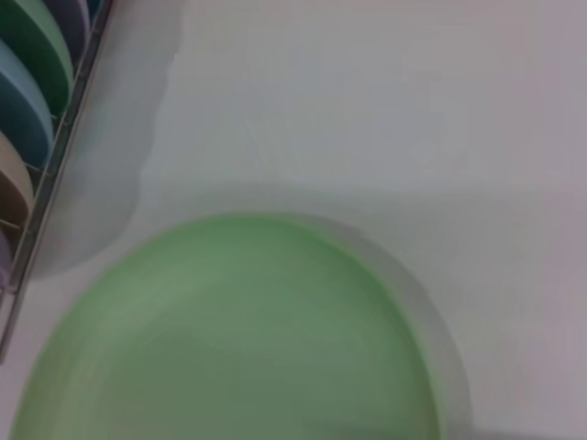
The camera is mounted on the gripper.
- The point at column 409, row 398 — depth? A rough figure will do.
- about 21 cm
- Camera distance of the point at column 345, row 167? A rough figure will do.
- about 27 cm
- Give the depth of the point at column 563, row 245 relative to the camera. A rough figure will do.
- about 22 cm
- Depth estimate for the point at column 472, row 221, please. A rough figure will do.
- about 23 cm
- What depth does the camera see the point at column 414, row 66 at? A rough figure will do.
- about 27 cm
- Okay, the point at column 62, row 120 versus the point at column 75, row 314: which one's closer to the camera?
- the point at column 75, row 314
